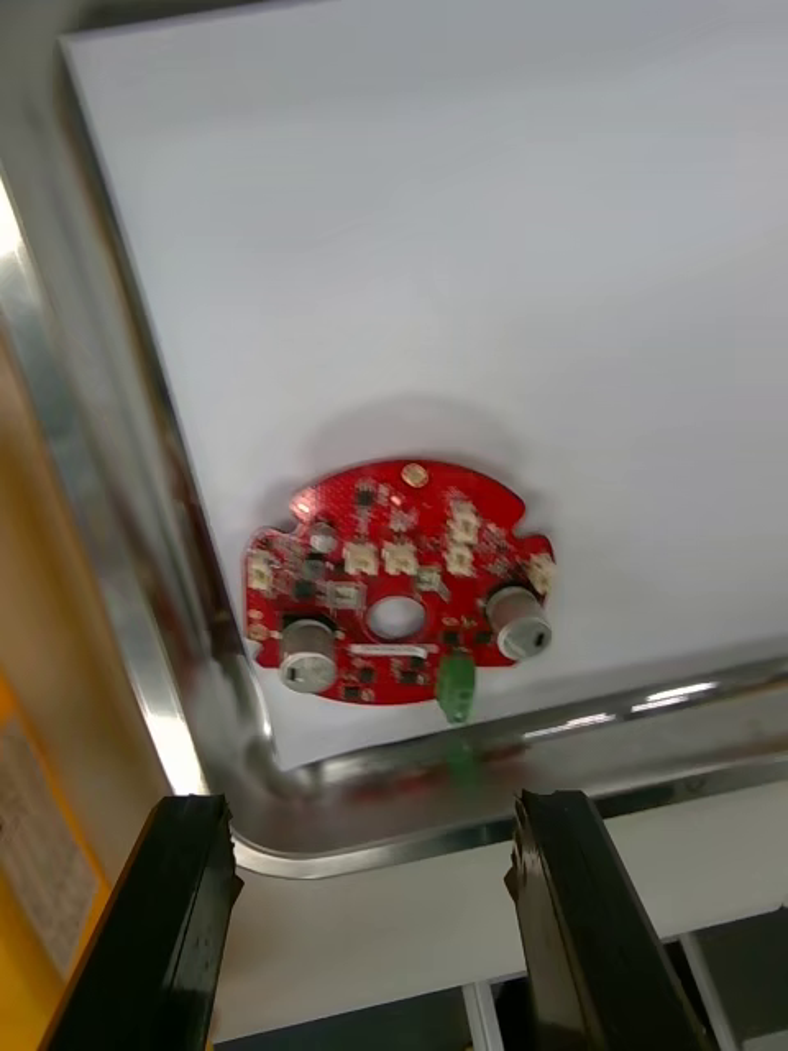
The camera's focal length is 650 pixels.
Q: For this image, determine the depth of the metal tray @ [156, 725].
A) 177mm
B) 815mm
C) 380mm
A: A
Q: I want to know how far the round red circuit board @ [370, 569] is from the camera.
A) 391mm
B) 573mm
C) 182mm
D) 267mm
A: C
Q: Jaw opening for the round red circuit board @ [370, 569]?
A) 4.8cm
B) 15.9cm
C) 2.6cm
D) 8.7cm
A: D
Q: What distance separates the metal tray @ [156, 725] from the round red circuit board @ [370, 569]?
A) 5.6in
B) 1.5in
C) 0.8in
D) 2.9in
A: D
